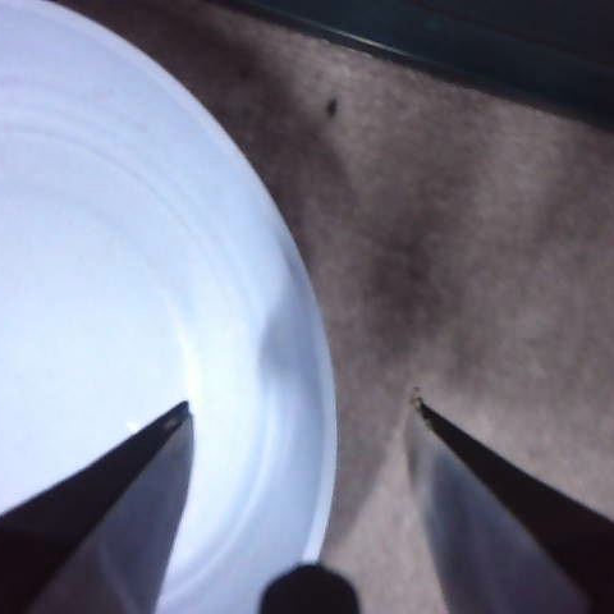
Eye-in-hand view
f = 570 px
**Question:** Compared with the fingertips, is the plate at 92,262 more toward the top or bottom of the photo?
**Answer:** top

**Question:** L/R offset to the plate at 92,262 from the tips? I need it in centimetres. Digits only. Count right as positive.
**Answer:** -6

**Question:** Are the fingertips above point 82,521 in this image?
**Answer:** yes

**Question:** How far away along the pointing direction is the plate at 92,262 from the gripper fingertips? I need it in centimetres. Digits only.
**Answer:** 4

